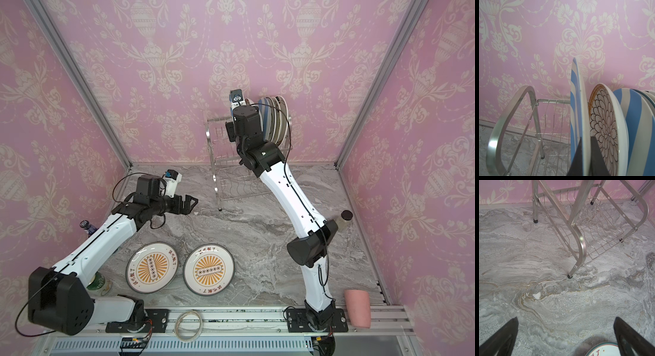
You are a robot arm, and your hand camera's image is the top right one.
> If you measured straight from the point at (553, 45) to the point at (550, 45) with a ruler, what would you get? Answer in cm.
Roughly 0.8 centimeters in a straight line.
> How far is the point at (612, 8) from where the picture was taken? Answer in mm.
Roughly 228 millimeters.
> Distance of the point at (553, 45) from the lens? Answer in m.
That's 0.328 meters.
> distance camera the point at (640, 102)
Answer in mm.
It's 146 millimeters away.
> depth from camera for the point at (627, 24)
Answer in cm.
The depth is 23.3 centimeters.
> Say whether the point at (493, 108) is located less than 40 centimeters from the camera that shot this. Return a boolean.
false
